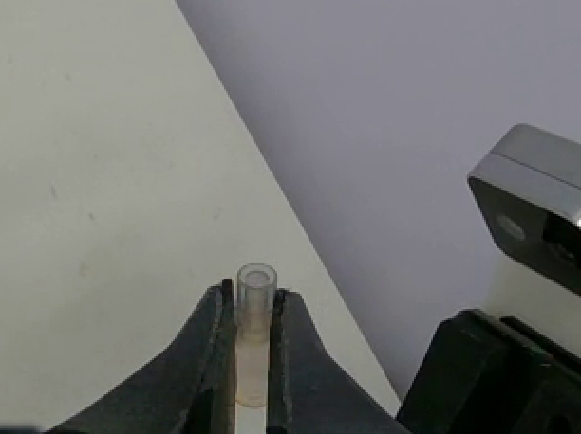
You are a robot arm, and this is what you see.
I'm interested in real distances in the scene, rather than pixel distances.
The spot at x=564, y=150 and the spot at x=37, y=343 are three hundred ninety-seven millimetres apart.
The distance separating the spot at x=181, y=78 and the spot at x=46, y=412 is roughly three hundred ninety millimetres.
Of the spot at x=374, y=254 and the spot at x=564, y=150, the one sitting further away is the spot at x=374, y=254.
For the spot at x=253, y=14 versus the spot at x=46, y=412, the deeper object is the spot at x=253, y=14.
